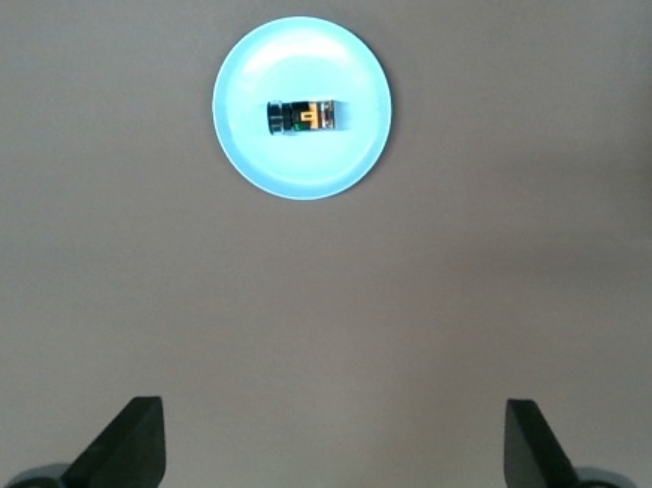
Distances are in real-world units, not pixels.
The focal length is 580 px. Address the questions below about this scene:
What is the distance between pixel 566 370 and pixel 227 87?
485 millimetres

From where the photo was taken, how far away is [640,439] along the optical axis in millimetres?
652

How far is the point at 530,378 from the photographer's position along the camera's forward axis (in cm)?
65.1

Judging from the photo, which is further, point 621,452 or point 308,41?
point 621,452

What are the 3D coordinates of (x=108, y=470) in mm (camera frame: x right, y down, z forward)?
(-44, 46, 124)

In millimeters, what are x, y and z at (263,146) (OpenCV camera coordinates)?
(-66, -104, 619)

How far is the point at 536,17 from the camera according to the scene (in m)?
0.549

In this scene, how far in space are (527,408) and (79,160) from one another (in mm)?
623

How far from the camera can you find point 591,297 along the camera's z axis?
24.25 inches

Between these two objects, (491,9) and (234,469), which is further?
(234,469)

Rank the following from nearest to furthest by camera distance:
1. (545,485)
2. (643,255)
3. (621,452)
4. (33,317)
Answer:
(545,485)
(643,255)
(621,452)
(33,317)

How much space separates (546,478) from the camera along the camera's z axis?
116 millimetres

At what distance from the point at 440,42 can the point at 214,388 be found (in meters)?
0.473

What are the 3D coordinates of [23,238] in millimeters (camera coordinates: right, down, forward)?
(-348, -8, 693)

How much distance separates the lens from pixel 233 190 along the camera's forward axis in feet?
2.106

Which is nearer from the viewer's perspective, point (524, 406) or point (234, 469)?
point (524, 406)

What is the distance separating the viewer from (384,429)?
694 millimetres

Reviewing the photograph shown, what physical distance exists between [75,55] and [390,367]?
0.487 m

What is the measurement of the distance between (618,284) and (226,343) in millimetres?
448

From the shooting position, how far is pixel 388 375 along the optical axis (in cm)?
67.4

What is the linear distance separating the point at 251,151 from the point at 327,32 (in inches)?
5.83

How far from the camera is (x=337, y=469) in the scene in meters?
0.717

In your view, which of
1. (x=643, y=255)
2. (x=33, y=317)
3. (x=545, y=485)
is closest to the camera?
(x=545, y=485)
